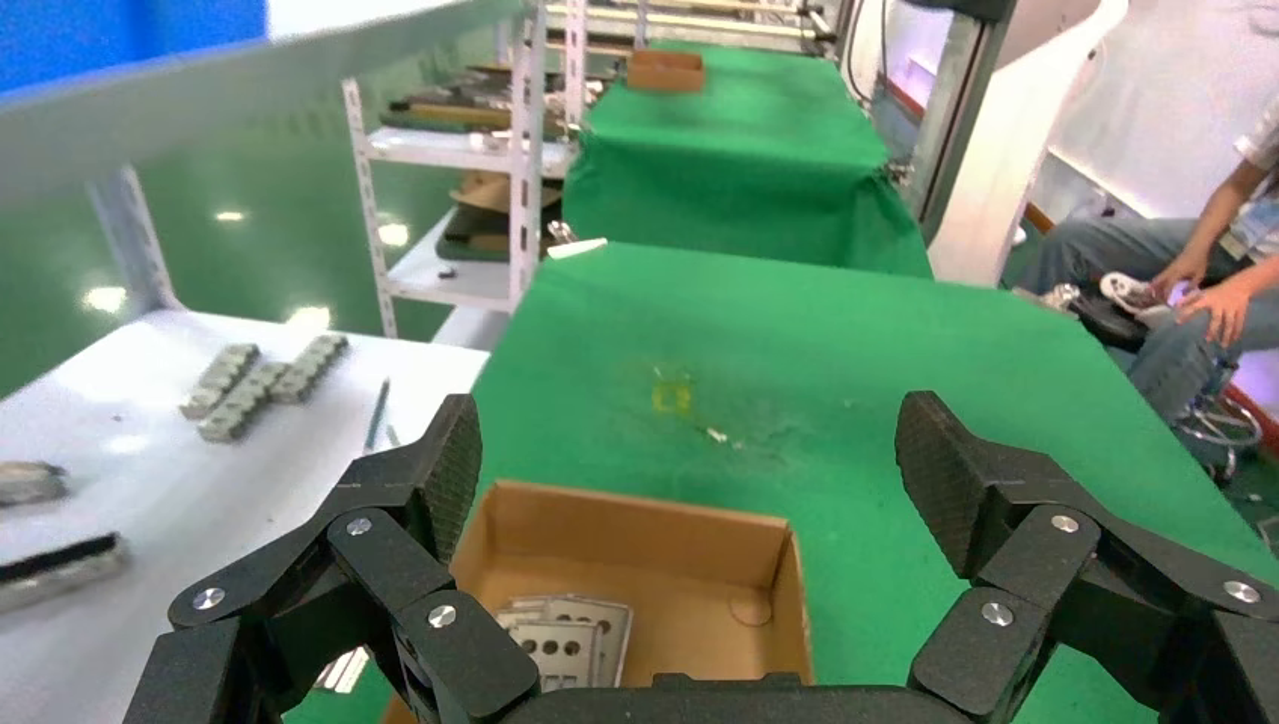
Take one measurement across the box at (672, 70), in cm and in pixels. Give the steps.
True size ≈ 17.7 cm
Endpoints: (628, 70), (703, 70)
Apparent size = 703 - 628 = 75 px
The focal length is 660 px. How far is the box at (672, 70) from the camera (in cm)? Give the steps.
Depth = focal length × true size / apparent size = 660 × 17.7 / 75 = 155.8 cm
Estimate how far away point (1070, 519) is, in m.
0.106
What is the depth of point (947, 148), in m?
1.645
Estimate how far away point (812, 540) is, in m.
0.434
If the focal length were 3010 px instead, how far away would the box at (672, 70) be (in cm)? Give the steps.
Depth = focal length × true size / apparent size = 3010 × 17.7 / 75 = 710.4 cm
